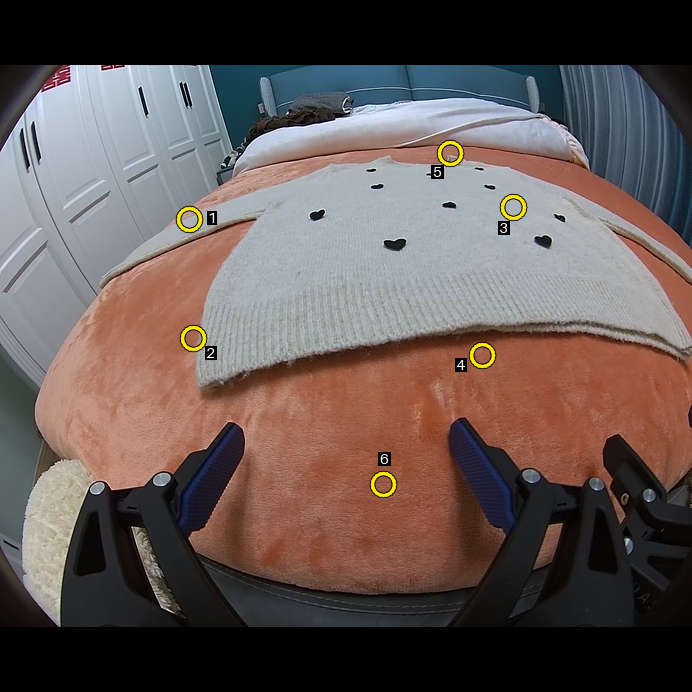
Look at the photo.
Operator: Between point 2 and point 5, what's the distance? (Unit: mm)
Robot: around 825 millimetres
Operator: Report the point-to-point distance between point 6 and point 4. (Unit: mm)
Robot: around 88 millimetres
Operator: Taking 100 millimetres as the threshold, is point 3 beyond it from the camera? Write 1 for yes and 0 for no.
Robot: 1
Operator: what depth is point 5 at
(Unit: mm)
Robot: around 594 millimetres
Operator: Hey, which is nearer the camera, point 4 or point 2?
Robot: point 4
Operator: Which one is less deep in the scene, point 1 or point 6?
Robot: point 6
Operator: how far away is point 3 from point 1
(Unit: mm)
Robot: around 588 millimetres
